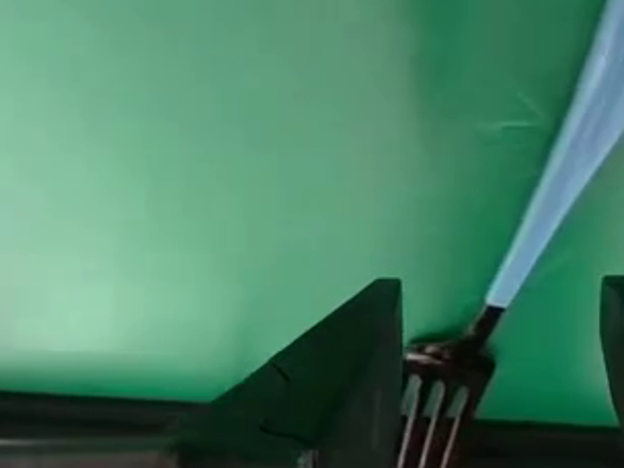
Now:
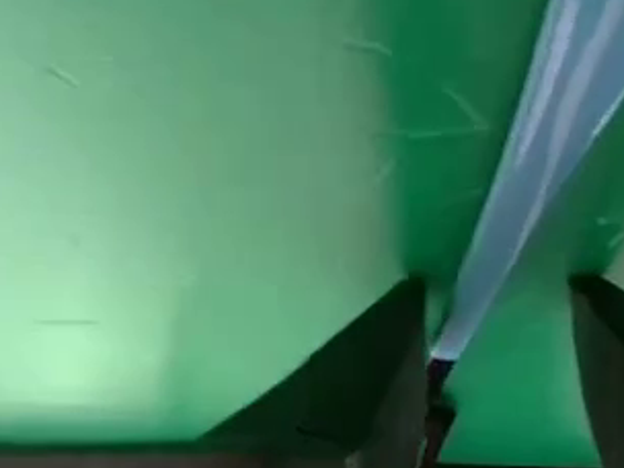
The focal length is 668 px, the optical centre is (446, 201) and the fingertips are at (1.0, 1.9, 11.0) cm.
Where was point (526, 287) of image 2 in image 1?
[565, 249]
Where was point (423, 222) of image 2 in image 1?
[479, 198]
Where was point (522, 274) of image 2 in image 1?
[563, 236]
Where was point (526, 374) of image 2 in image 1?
[556, 334]
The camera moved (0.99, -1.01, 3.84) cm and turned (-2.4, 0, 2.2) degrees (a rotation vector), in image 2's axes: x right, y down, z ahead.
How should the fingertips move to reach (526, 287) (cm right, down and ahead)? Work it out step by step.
In image 1: (565, 249)
Lens distortion: small
Without the rotation = (565, 249) rotated by (2.4, 0, -2.2) degrees = (566, 216)
Shift in y = 216 - 287 = -71 px
Pixels from centre = 216 - 201 = 15 px
Depth = (focal length · move down - pixels from centre · move ahead) / shift = (668 · (-1.01) - 15 · 3.84) / (-71) = (-674.68 - 57.6) / (-71) = -732.28 / (-71) = 10.3 cm
Right of the camera = (x - centre x) · depth / focal length = (526 - 446) · 10.3 / 668 = 1.2 cm
Down from the camera = (y - centre y) · depth / focal length = (287 - 201) · 10.3 / 668 = 1.3 cm
Offset = (right, down, depth) - fingertips = (1.2, 1.3, 10.3) - (1.0, 1.9, 11.0) = (0.2, -0.6, -0.7) cm
Between the fingers? yes
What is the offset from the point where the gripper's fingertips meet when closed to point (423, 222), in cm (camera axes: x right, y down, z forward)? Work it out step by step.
In image 1: (479, 198)
Lens distortion: small
Without the rotation = (479, 198) rotated by (2.4, 0, -2.2) degrees = (478, 169)
Shift in x = 478 - 423 = 55 px
Pixels from centre = 478 - 446 = 32 px
Depth = (focal length · move right - pixels from centre · move ahead) / shift = (668 · 0.99 - 32 · 3.84) / 55 = (661.32 - 122.88) / 55 = 538.44 / 55 = 9.8 cm
Right of the camera = (x - centre x) · depth / focal length = (423 - 446) · 9.8 / 668 = -0.3 cm
Down from the camera = (y - centre y) · depth / focal length = (222 - 201) · 9.8 / 668 = 0.3 cm
Offset = (right, down, depth) - fingertips = (-0.3, 0.3, 9.8) - (1.0, 1.9, 11.0) = (-1.3, -1.6, -1.2) cm
Between the fingers? no
